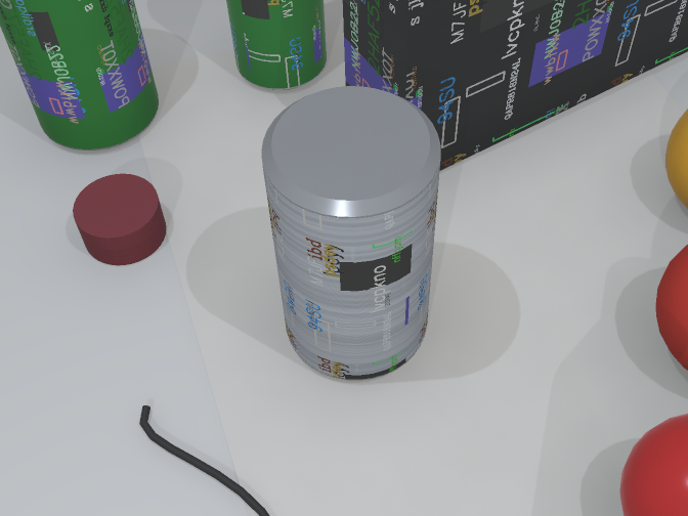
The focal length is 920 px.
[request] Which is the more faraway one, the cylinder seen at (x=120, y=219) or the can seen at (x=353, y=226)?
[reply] cylinder
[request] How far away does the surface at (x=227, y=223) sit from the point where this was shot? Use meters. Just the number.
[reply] 0.470
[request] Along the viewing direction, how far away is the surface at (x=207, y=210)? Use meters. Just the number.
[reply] 0.476
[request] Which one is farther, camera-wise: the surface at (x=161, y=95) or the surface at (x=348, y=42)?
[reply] surface at (x=161, y=95)
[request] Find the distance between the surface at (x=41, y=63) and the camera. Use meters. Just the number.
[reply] 0.452
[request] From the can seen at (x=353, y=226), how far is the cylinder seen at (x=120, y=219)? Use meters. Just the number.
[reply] 0.166
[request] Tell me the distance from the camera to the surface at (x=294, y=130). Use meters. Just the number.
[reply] 0.338
